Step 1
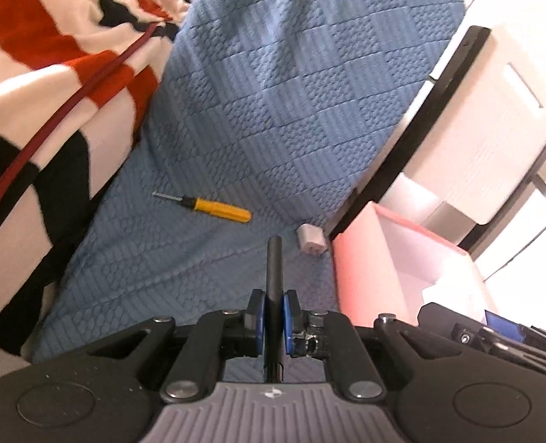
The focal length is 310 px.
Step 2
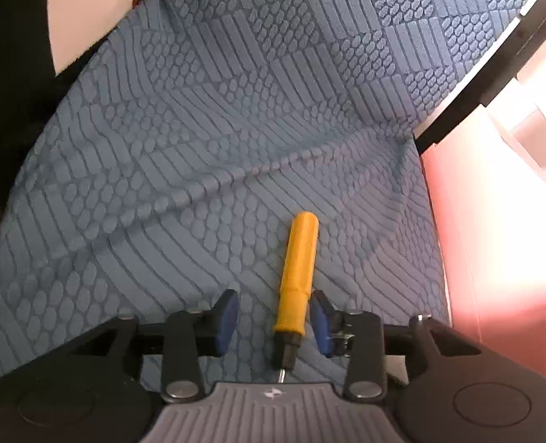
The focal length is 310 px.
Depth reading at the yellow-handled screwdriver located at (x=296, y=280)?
Seen from the camera, the yellow-handled screwdriver located at (x=296, y=280) lies at a depth of 181 mm.
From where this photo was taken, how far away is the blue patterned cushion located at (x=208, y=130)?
The blue patterned cushion located at (x=208, y=130) lies at roughly 243 mm from the camera.
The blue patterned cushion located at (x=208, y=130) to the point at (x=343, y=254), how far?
Measured in 3D, the distance from the blue patterned cushion located at (x=208, y=130) to the point at (x=343, y=254) is 148 mm.
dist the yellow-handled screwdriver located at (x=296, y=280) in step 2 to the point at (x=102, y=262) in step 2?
The yellow-handled screwdriver located at (x=296, y=280) in step 2 and the point at (x=102, y=262) in step 2 sit about 115 mm from each other.
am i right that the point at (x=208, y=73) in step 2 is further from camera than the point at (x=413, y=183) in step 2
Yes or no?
No
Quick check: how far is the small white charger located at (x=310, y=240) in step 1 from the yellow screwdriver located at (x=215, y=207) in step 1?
The segment joining the small white charger located at (x=310, y=240) in step 1 and the yellow screwdriver located at (x=215, y=207) in step 1 has a length of 168 mm.
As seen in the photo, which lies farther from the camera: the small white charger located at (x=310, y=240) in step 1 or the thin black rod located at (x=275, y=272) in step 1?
Of the small white charger located at (x=310, y=240) in step 1 and the thin black rod located at (x=275, y=272) in step 1, the one farther from the camera is the small white charger.
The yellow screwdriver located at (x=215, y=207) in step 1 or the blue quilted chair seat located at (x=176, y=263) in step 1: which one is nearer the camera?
Of the blue quilted chair seat located at (x=176, y=263) in step 1 and the yellow screwdriver located at (x=215, y=207) in step 1, the one nearer the lens is the blue quilted chair seat.
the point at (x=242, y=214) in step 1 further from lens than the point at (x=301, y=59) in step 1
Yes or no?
Yes
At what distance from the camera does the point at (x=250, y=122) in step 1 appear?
The z-distance from the camera to the point at (x=250, y=122) in step 1 is 440 mm.
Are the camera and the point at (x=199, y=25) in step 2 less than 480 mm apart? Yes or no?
Yes
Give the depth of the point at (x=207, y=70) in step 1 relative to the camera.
The distance between the camera and the point at (x=207, y=70) in step 1 comes out to 383 mm.
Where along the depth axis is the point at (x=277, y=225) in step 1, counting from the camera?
The estimated depth of the point at (x=277, y=225) in step 1 from the camera is 536 mm.
